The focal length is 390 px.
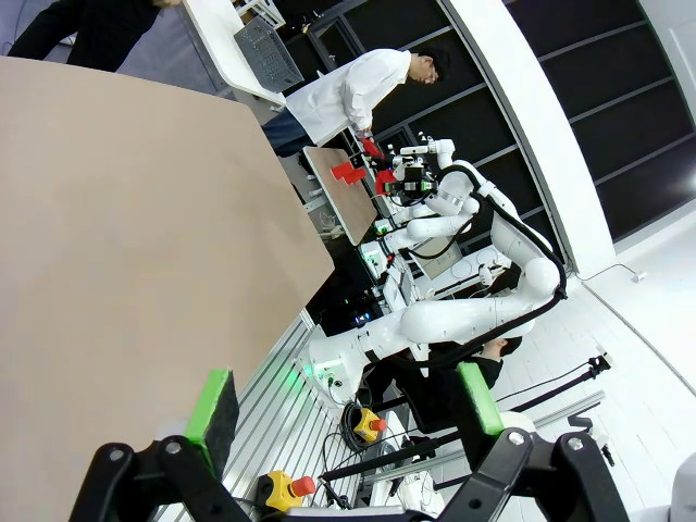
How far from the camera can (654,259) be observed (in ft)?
10.358

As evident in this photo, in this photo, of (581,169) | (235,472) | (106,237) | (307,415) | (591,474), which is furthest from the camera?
(581,169)

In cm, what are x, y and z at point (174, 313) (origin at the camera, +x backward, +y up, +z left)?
(-50.8, -6.4, 23.8)

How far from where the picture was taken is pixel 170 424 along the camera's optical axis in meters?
0.406

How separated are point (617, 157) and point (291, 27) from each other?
362.5 centimetres

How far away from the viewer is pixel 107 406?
343 millimetres

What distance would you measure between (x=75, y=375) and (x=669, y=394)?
117.33 inches

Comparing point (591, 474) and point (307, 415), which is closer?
point (591, 474)

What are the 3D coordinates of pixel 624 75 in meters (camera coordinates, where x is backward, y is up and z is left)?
(-3.063, 2.017, -2.917)

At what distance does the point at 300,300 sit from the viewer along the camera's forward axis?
906 mm

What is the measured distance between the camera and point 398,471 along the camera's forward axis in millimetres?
1019

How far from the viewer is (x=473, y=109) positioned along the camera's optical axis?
3512 millimetres

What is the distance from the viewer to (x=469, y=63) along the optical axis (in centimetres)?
337.9

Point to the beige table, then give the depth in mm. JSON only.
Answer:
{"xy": [121, 240], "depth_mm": 465}

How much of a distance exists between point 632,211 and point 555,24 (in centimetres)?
215.7

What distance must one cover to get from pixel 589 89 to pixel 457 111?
1.468 m

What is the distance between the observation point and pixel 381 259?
7.760 ft

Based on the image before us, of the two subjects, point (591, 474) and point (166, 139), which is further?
point (166, 139)
